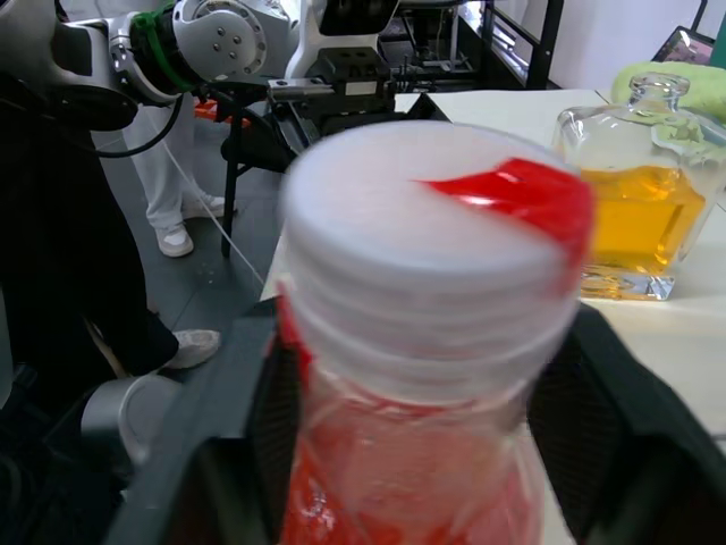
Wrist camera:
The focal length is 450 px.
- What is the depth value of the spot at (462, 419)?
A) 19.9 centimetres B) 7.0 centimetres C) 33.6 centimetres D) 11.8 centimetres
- B
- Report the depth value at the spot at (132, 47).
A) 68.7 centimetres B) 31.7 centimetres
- B
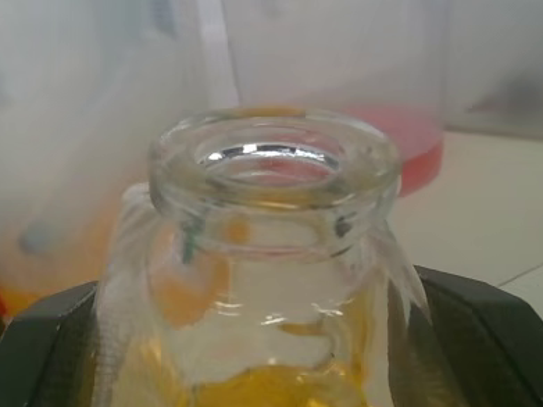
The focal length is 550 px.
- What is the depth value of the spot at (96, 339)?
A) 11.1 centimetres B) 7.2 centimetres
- B
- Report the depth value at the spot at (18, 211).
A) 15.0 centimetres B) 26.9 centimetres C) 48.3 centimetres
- B
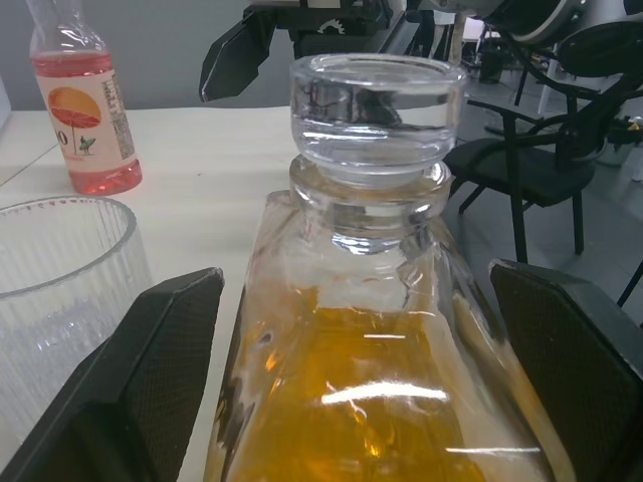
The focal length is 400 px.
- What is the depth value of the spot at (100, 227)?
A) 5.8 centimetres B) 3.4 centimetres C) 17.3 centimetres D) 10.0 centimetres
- C
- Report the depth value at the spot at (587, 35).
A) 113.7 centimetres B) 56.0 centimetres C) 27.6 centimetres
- C
